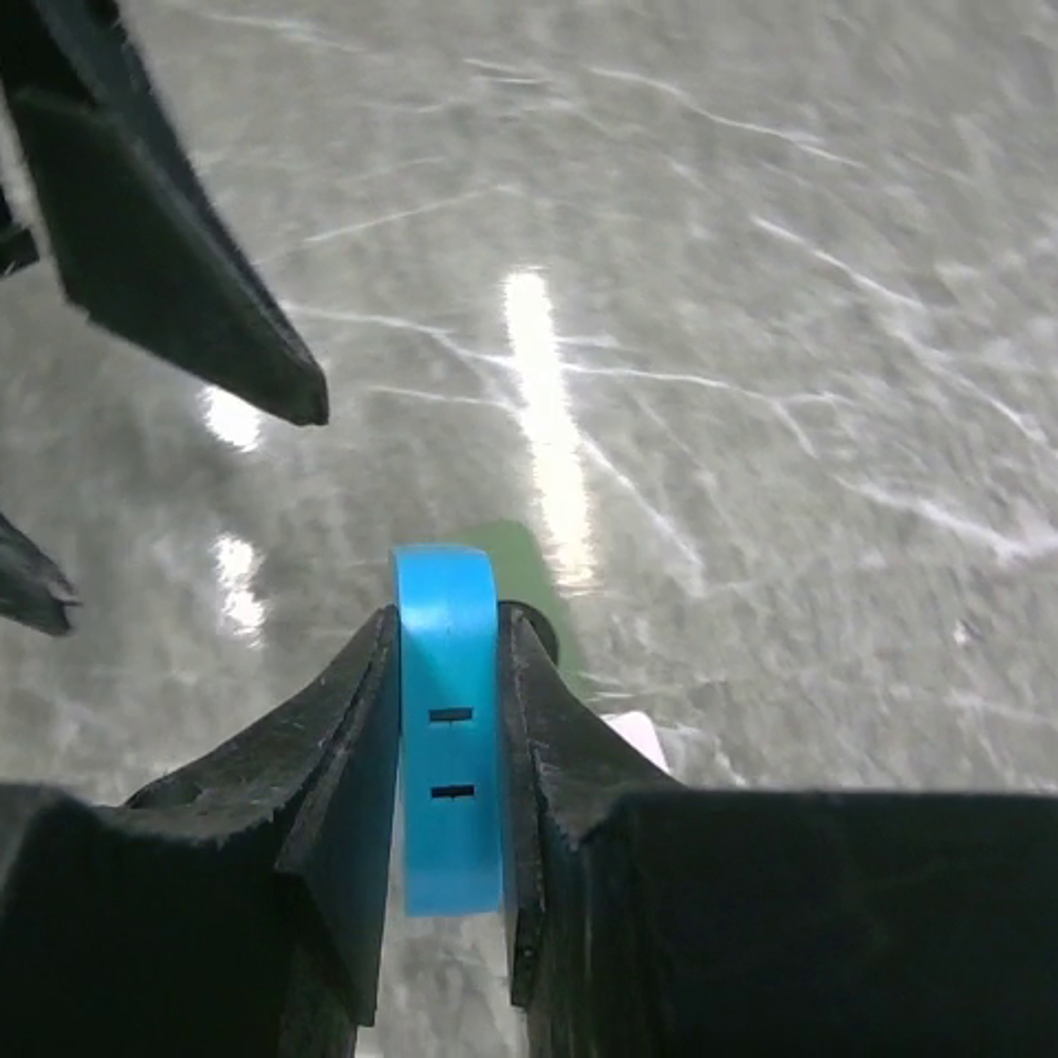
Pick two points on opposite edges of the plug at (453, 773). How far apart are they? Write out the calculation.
Actual span ≈ 6.2 cm
Opposite edges: (444, 548), (459, 916)
Span in the image = √((459 - 444)² + (916 - 548)²) = 368 px
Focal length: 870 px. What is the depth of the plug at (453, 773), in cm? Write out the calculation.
Depth = focal length · actual span / span in the image = 870 · 6.2 / 368 = 14.7 cm
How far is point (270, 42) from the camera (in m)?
0.40
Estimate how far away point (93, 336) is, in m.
0.37
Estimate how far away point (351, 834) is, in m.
0.08
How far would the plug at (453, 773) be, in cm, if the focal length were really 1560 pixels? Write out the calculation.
Depth = focal length · actual span / span in the image = 1560 · 6.2 / 368 = 26.3 cm
